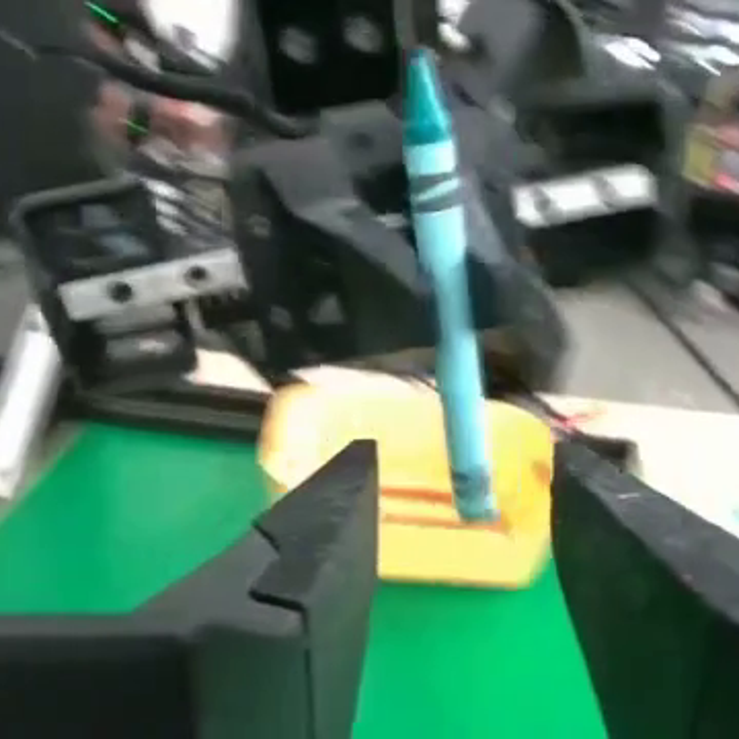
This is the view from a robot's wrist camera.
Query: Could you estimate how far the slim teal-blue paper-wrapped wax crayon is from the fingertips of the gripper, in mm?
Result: 63
